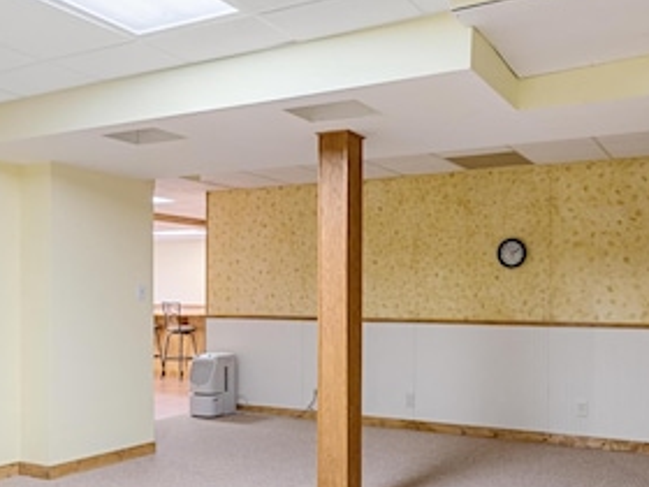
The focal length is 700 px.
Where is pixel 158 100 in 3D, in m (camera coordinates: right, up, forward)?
(-0.81, 0.70, 3.74)

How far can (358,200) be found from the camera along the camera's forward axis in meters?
3.87

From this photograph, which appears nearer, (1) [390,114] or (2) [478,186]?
(1) [390,114]

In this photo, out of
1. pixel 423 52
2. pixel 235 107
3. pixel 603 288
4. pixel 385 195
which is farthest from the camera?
pixel 385 195

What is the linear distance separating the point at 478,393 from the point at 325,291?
9.01ft

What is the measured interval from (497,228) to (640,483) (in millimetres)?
2503

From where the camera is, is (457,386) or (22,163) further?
(457,386)

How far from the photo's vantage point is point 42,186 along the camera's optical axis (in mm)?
5010

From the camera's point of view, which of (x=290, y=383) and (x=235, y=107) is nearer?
(x=235, y=107)

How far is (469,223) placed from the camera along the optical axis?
6.18 m

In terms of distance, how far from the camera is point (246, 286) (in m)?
7.54

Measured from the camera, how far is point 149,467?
504 cm

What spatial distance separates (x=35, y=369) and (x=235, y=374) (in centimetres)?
259

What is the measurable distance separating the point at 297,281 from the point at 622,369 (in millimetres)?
3272

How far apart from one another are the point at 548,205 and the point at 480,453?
2.12 metres

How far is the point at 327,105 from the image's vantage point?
353cm

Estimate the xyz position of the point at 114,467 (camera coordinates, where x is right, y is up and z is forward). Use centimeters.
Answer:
(-147, -160, 506)

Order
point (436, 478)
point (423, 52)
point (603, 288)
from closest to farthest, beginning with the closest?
1. point (423, 52)
2. point (436, 478)
3. point (603, 288)

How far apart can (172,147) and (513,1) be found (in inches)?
97.0

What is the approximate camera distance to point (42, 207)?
5005 mm

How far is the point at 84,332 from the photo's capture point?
5.10 m

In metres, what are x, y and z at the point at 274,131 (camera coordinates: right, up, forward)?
(-0.25, 0.60, 4.01)

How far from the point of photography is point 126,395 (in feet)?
17.5
